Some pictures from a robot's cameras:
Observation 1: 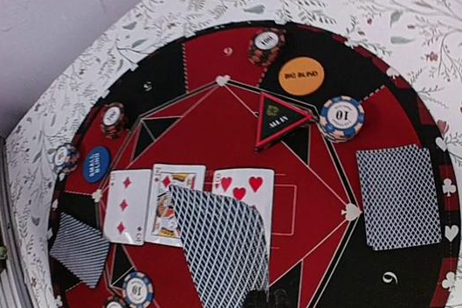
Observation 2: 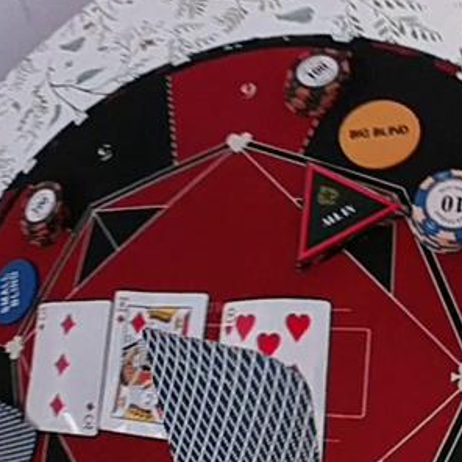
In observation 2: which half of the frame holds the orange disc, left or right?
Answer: right
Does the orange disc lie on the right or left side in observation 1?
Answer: right
